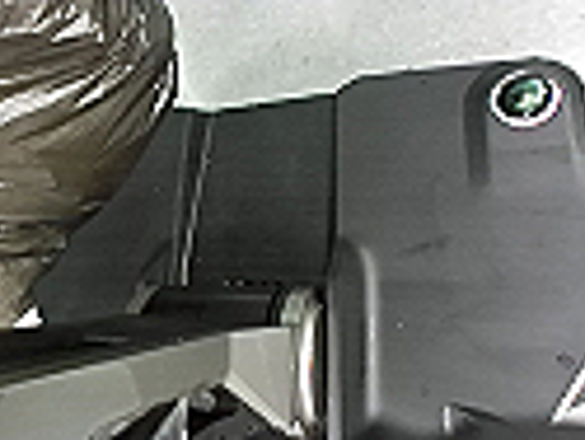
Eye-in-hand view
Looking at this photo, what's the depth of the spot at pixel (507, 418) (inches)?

about 14.2 in

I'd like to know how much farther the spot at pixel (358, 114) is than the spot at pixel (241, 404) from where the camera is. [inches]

about 6.5 in

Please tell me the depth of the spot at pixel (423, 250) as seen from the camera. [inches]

about 15.8 in

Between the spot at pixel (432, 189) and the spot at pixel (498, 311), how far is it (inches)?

about 4.8 in

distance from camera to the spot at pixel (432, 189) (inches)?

about 16.2 in

